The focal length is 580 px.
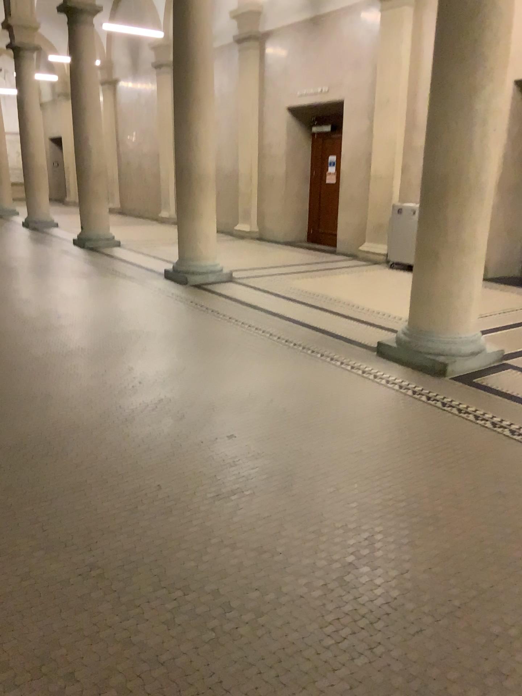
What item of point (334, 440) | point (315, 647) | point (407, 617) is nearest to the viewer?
point (315, 647)

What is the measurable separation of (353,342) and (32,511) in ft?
10.3

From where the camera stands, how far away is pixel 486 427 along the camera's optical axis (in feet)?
11.4

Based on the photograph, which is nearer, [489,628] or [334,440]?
[489,628]

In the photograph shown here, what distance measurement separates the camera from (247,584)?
6.98 ft

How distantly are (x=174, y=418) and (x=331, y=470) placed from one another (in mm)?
1056

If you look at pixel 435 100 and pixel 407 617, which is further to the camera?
pixel 435 100

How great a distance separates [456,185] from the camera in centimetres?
423

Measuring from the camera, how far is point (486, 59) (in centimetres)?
398

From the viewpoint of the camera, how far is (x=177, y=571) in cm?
219

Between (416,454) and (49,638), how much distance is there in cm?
201

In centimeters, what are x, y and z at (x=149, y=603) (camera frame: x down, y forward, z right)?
(92, 202, -39)

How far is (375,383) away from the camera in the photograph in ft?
13.6

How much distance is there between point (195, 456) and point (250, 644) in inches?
50.6

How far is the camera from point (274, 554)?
7.54 feet

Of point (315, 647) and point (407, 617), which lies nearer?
point (315, 647)

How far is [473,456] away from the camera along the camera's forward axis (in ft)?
10.2

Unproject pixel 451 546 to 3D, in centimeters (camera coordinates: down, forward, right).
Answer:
(84, 237, 78)

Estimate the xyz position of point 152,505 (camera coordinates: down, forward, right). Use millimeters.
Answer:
(747, 2607, -486)

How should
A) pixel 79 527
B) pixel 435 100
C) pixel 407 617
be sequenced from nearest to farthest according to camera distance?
1. pixel 407 617
2. pixel 79 527
3. pixel 435 100

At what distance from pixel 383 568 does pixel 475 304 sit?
9.38ft

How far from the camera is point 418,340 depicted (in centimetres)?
450

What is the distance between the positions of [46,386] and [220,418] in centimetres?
131
